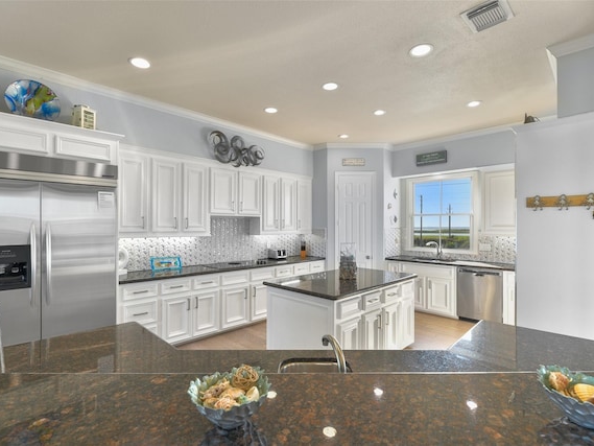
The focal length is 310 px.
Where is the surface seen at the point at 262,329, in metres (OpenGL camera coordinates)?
(-0.48, -1.48, -4.30)

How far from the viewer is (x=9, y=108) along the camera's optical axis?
261 cm

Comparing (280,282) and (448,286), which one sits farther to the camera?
(448,286)

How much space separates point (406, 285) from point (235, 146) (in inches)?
116

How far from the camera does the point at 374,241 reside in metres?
5.44

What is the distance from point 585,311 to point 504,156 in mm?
3037

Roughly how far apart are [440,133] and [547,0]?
304cm

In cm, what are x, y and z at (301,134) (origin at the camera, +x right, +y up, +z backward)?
(6, 143, -501)

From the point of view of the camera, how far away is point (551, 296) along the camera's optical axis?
7.67ft

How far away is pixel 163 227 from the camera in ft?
12.2

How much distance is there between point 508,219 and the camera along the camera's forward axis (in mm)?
4791

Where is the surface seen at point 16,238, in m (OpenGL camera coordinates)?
(-2.19, -0.12, -2.40)

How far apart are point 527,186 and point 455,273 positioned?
8.55 feet

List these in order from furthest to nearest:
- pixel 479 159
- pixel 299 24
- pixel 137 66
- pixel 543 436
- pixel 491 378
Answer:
pixel 479 159, pixel 137 66, pixel 299 24, pixel 491 378, pixel 543 436

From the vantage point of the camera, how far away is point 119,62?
108 inches

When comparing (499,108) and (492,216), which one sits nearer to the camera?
(499,108)

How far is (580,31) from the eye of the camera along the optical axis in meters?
2.28

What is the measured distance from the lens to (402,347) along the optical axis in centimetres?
337

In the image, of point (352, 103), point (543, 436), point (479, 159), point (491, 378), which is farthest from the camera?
point (479, 159)

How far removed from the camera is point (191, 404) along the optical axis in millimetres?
722

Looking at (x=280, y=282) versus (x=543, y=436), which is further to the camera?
(x=280, y=282)

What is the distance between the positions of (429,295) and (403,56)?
3.73 m

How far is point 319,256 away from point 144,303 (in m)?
3.10
